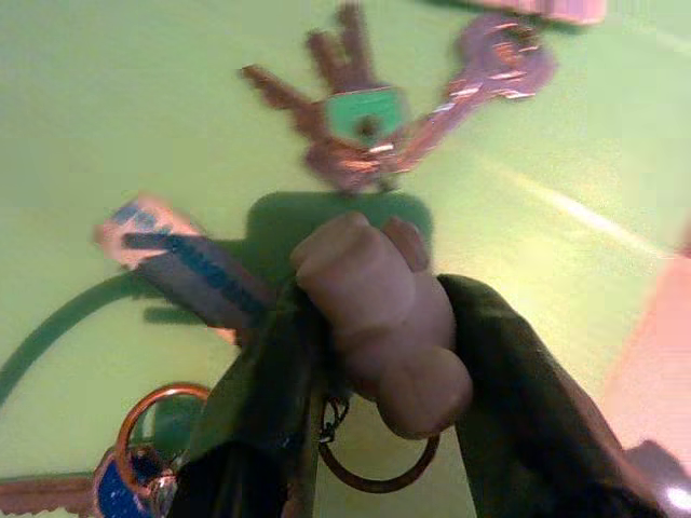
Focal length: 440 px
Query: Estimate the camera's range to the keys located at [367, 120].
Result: 12.0 cm
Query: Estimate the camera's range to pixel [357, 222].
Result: 8.5 cm
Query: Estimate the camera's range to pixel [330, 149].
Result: 12.0 cm
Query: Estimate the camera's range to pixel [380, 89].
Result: 12.2 cm
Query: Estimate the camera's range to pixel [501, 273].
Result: 11.5 cm
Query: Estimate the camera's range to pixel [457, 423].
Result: 7.6 cm
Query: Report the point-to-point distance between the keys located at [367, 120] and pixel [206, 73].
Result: 5.1 cm
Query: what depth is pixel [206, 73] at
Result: 13.0 cm
